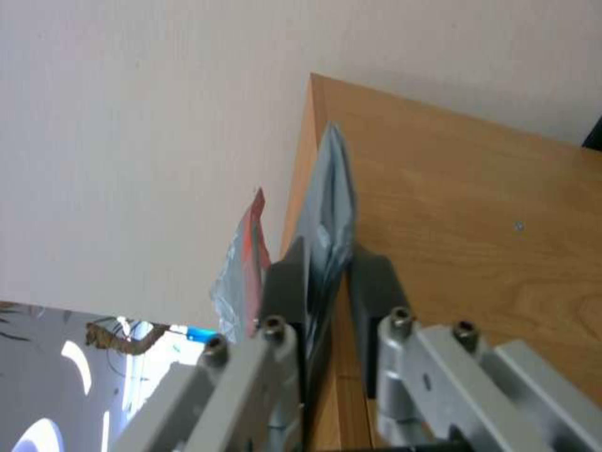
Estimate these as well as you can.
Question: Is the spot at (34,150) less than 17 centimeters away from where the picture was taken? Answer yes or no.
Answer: no

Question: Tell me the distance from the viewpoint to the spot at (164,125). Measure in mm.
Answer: About 392 millimeters from the camera.

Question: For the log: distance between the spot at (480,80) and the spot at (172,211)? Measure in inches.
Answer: approx 17.1 inches

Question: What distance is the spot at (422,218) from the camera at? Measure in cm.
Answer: Around 20.3 centimeters.

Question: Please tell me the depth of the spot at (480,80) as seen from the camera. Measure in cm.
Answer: Maybe 37.1 centimeters.

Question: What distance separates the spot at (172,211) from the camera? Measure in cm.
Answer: Somewhere near 45.7 centimeters.

